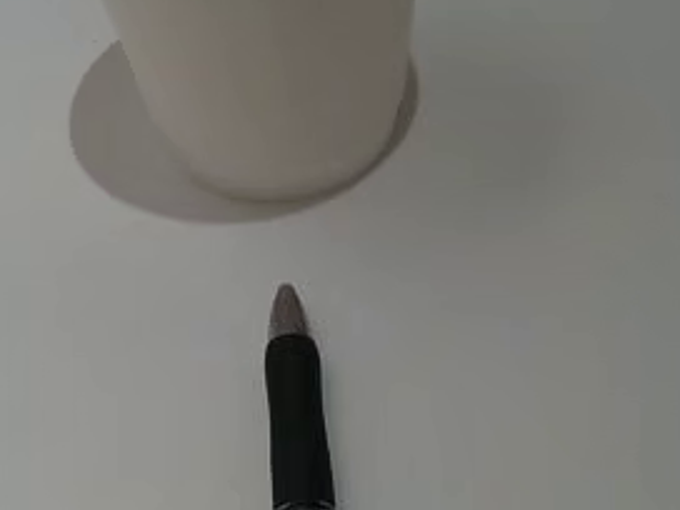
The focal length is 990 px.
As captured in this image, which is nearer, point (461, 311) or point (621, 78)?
point (461, 311)

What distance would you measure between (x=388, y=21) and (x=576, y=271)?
0.07 metres

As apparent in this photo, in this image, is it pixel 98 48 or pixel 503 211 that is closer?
pixel 503 211

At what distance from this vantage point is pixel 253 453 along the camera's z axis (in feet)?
0.66

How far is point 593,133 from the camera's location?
256 millimetres

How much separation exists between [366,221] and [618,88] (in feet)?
0.27

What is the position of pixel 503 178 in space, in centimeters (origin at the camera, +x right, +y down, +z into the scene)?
(4.0, -1.9, 24.8)

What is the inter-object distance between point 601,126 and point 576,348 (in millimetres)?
70

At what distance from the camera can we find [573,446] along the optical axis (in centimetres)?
20.1

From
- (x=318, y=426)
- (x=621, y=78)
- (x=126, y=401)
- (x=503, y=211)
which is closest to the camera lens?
(x=318, y=426)

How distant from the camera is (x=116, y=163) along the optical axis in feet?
0.84

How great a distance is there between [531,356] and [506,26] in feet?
0.37

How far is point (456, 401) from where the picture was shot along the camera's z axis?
0.685ft

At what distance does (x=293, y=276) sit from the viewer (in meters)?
0.23

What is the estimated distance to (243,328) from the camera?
0.725 ft

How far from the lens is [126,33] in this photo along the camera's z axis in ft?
0.72

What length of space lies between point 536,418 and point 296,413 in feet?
0.17

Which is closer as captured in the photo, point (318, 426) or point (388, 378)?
point (318, 426)

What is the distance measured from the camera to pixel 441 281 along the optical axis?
22.8 centimetres

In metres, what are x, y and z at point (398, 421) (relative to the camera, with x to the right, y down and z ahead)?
(0.012, 0.035, 0.206)

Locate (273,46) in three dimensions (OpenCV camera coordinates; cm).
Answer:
(-1.4, -4.3, 20.5)

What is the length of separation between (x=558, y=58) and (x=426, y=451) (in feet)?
0.41

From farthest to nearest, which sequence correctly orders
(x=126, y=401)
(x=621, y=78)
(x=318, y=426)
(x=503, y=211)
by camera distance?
(x=621, y=78) > (x=503, y=211) > (x=126, y=401) > (x=318, y=426)
